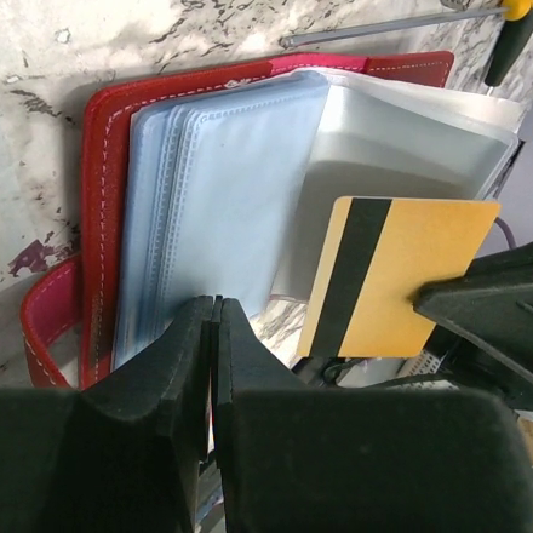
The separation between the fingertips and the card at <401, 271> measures 7.0 cm.
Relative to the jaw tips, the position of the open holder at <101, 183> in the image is higher.
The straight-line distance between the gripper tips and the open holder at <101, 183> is 6.3 cm.
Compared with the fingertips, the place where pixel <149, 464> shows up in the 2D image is lower.
